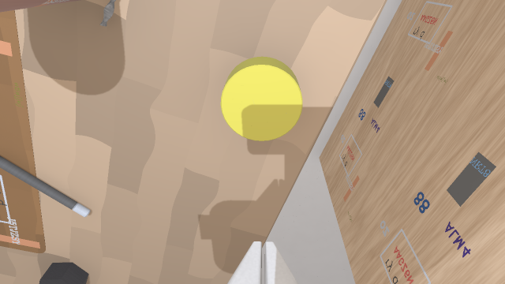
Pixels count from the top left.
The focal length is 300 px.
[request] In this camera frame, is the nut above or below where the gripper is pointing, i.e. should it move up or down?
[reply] Down.
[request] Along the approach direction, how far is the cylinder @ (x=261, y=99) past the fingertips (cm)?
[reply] Around 11.9 centimeters.
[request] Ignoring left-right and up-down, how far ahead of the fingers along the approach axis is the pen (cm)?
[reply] Around 13.5 centimeters.
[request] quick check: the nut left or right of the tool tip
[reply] Left.
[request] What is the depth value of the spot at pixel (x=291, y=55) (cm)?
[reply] Around 19.9 centimeters.
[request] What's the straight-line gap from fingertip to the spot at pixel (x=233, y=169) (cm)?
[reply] Around 15.8 centimeters.
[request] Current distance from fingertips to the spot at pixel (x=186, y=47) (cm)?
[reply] Around 15.3 centimeters.
